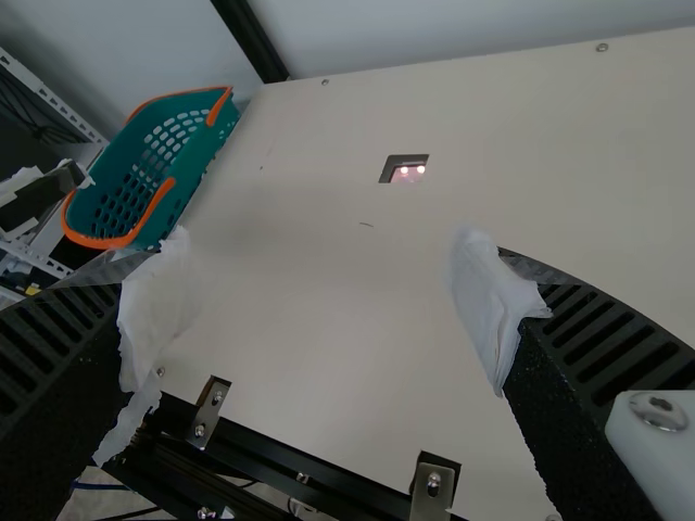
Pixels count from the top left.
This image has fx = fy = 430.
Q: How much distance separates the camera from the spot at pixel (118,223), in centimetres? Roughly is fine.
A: That's 89 centimetres.
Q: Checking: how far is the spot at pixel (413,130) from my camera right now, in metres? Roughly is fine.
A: 0.62 metres or so.
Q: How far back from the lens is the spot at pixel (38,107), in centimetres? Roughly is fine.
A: That's 119 centimetres.
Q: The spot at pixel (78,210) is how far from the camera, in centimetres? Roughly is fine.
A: Roughly 81 centimetres.
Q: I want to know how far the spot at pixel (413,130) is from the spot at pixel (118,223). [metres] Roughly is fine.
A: Somewhere around 0.65 metres.
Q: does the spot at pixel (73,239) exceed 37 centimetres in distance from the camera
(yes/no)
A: yes
